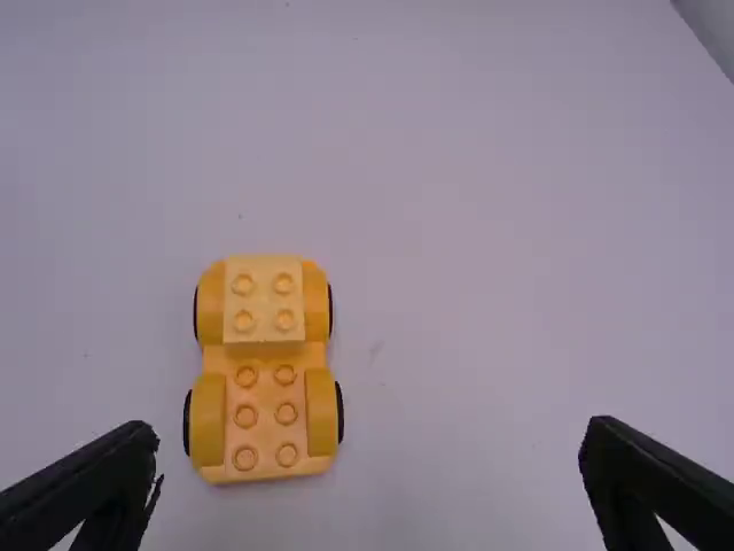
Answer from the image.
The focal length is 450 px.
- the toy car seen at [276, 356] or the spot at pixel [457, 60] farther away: spot at pixel [457, 60]
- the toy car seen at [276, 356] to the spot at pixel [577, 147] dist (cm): 26.3
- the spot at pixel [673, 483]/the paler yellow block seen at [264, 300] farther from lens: paler yellow block seen at [264, 300]
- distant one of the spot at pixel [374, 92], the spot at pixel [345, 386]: spot at pixel [374, 92]
